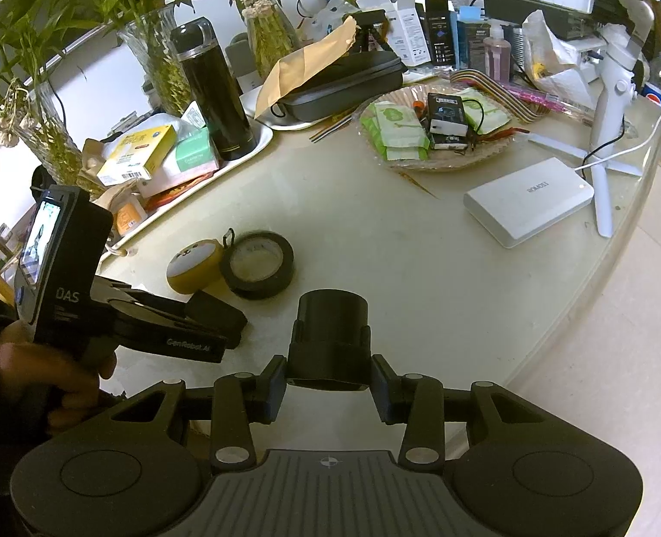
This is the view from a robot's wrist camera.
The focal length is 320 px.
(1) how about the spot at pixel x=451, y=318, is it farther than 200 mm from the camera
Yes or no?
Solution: yes
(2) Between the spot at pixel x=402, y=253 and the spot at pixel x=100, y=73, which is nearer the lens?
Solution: the spot at pixel x=402, y=253
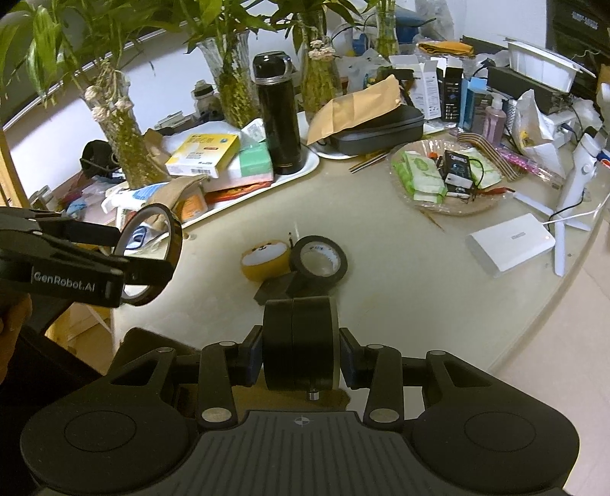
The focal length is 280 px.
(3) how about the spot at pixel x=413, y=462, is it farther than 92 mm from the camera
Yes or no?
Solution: no
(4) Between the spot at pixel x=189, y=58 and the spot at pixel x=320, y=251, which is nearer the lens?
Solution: the spot at pixel x=320, y=251
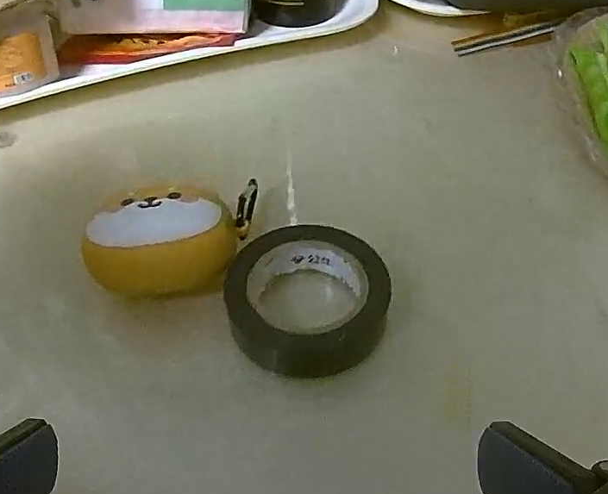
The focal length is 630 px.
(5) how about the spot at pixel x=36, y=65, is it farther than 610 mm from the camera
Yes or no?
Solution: no
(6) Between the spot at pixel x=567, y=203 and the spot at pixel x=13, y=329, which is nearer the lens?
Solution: the spot at pixel x=13, y=329
